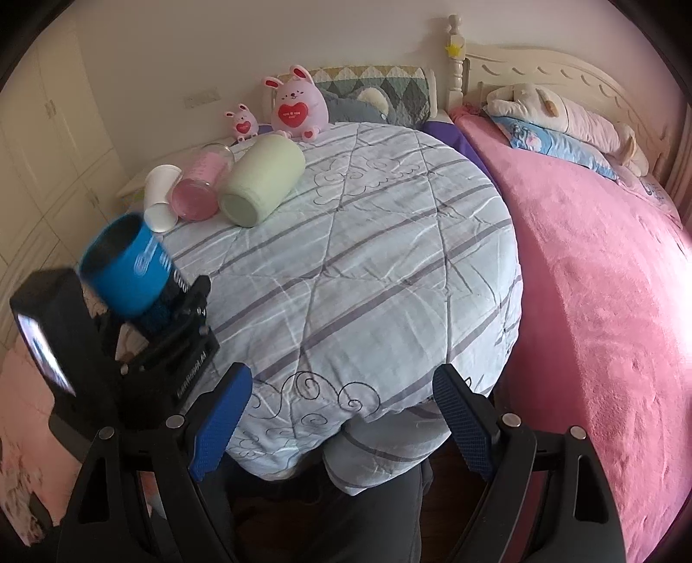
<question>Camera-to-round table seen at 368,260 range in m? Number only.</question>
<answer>0.227</answer>
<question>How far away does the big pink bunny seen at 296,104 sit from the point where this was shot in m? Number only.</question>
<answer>0.388</answer>
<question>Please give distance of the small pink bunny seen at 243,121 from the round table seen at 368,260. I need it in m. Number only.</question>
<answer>0.959</answer>
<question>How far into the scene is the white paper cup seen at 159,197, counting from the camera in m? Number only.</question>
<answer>0.274</answer>
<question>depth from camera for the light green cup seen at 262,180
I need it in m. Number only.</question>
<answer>0.252</answer>
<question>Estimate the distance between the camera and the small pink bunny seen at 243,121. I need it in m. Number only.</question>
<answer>0.818</answer>
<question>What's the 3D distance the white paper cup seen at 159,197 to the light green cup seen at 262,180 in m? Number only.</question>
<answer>0.158</answer>
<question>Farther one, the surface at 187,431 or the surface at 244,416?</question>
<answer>surface at 244,416</answer>
